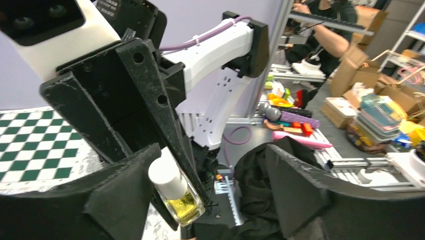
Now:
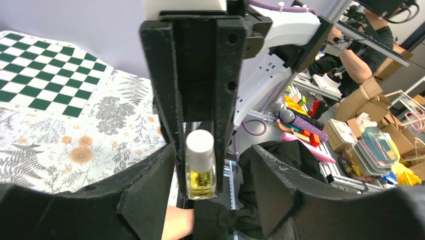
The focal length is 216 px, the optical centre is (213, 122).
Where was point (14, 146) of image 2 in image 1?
hidden
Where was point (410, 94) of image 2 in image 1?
[398, 51]
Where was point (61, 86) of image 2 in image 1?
[48, 151]
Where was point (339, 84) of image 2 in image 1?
[318, 65]
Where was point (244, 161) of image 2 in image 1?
[239, 173]
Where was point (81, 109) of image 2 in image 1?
[70, 168]
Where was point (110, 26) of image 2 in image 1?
hidden
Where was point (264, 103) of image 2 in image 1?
[248, 107]
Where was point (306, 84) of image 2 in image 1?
[287, 75]
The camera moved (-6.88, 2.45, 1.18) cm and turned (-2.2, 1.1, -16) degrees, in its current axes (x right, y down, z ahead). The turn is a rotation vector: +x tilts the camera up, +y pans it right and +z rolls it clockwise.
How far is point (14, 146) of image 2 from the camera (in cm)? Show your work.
In image 1: hidden, so can't triangulate
Estimated depth ≈ 45.0 cm
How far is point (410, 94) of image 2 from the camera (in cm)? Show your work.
In image 1: (398, 51)
Lens distortion: small
Without the rotation = (398, 51) rotated by (2.2, -1.1, 16) degrees = (406, 96)
Shift in x = 406 − 410 = -4 px, too small to triangulate
Estimated depth ≈ 359.1 cm
